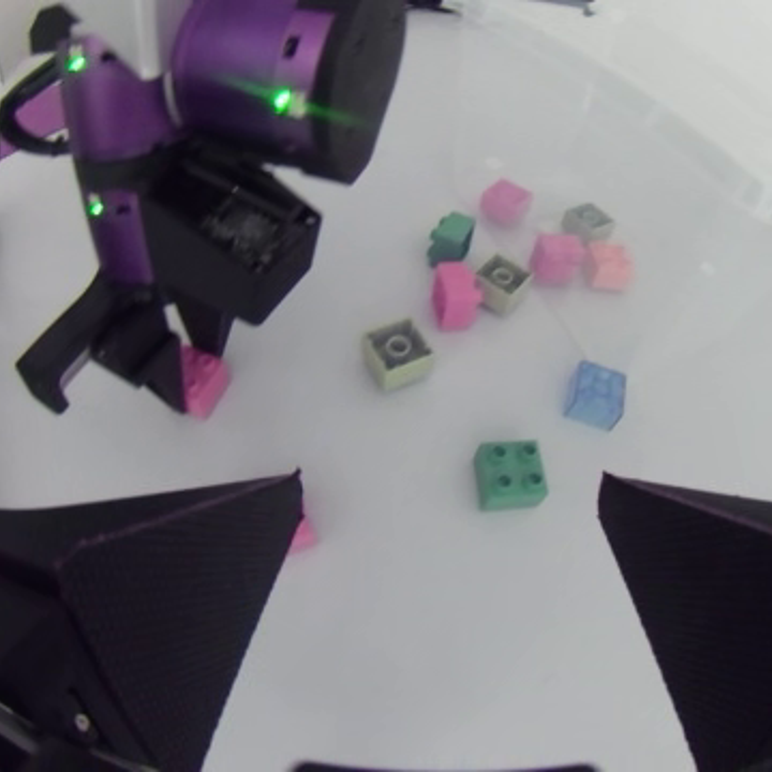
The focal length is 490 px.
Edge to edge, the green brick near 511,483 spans 33 mm.
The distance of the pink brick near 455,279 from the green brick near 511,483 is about 131 mm.
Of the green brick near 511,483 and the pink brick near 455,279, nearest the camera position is the green brick.
